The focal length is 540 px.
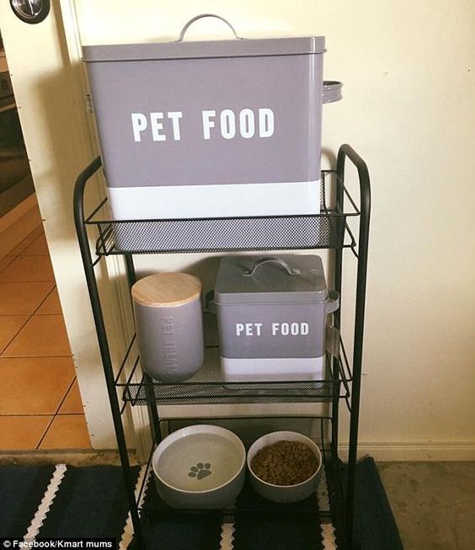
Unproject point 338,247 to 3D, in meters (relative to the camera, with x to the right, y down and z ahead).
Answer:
(0.18, -0.05, 0.94)

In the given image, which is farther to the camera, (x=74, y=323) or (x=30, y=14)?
(x=74, y=323)

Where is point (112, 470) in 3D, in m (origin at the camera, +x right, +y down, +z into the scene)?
(-0.35, 0.54, 1.49)

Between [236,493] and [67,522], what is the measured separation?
0.44 meters

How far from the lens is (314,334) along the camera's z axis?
104cm

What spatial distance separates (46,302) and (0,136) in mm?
909

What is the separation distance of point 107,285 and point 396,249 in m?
0.69

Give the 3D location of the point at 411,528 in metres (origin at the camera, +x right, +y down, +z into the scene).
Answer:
(0.42, 0.62, 1.31)

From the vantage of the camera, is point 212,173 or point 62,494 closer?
point 212,173

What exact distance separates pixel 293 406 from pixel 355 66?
0.86 m

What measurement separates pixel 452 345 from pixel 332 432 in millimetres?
387

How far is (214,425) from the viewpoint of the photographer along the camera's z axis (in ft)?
4.67

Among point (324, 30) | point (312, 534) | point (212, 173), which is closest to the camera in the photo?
point (212, 173)

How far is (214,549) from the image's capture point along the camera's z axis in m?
1.26

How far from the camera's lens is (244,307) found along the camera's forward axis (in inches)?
40.6

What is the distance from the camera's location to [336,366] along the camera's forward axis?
1.24 metres

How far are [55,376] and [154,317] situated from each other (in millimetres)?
1060

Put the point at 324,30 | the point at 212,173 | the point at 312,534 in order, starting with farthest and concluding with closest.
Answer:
the point at 312,534
the point at 324,30
the point at 212,173

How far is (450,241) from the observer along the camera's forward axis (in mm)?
1239

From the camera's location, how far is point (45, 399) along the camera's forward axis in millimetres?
1814

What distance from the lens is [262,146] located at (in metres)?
0.87

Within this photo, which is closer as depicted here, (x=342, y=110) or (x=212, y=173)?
(x=212, y=173)

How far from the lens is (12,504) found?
1.40 meters
